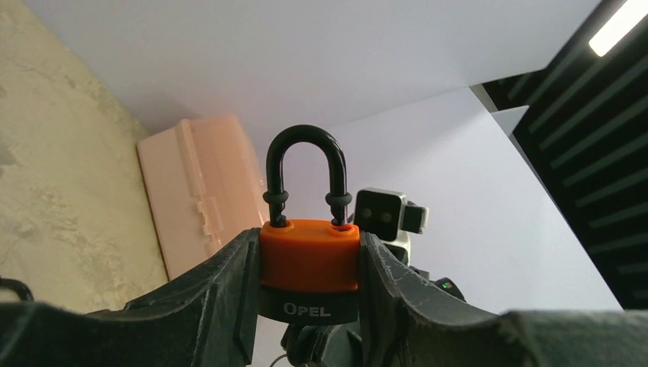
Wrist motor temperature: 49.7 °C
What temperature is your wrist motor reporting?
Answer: My wrist motor is reporting 49.7 °C.
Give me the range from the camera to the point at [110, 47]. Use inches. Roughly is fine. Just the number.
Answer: 22
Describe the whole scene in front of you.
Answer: Your dark gripper fingers are on either side of an orange padlock-shaped object with a black shackle and the word OPEL on its dark lower band. Behind it are a pale pink box-like object, a worn beige surface on the left and large plain white surfaces. A dark ridged area with a bright light is at the upper right.
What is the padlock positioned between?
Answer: Your two gripper fingers
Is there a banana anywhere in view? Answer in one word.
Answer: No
